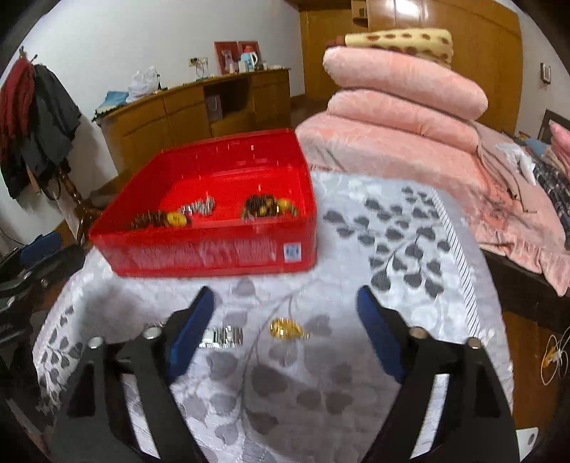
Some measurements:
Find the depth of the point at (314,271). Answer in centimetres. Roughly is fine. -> Roughly 21cm
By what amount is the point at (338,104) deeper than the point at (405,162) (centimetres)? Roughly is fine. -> Roughly 19cm
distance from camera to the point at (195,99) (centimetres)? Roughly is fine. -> Roughly 137cm
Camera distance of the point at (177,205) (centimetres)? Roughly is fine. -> Roughly 31cm
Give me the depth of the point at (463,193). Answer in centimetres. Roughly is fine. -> Roughly 48cm
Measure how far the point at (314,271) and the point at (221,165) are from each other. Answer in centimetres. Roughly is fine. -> Roughly 26cm
